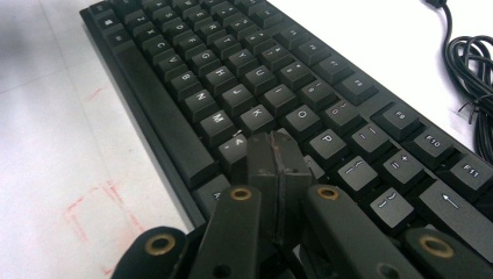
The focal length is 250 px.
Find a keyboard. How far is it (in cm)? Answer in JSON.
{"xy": [227, 74], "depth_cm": 15.1}
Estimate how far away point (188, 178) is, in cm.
11.8
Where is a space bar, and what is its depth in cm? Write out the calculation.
Position in the image: (192, 159)
Endpoints: (151, 122), (177, 107)
Size in pixels = √((177 − 151)² + (122 − 107)²) = 30 px
Physical size ≈ 1.6 cm
Distance = focal length × physical size ÷ size in pixels = 250 × 1.6 ÷ 30 = 13.3 cm
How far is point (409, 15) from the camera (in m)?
0.212
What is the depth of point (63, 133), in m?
0.156
